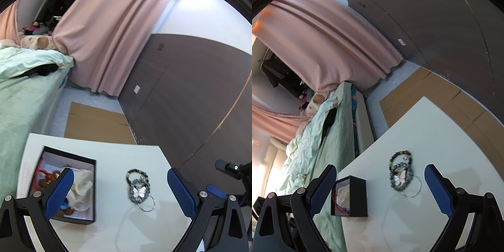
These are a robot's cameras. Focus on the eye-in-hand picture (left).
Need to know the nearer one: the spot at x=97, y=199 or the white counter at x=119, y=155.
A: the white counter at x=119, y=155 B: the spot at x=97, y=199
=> B
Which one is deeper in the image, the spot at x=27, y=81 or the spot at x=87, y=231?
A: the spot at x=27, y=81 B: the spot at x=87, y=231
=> A
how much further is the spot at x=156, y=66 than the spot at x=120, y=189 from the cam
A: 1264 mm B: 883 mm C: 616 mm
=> B
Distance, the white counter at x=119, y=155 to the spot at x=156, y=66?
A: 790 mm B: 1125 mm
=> B
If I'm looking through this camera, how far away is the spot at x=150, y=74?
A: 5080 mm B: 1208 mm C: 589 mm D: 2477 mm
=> B
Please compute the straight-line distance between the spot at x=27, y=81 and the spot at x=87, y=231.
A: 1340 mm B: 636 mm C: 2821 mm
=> B
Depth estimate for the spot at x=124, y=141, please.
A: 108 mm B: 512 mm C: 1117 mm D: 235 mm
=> C
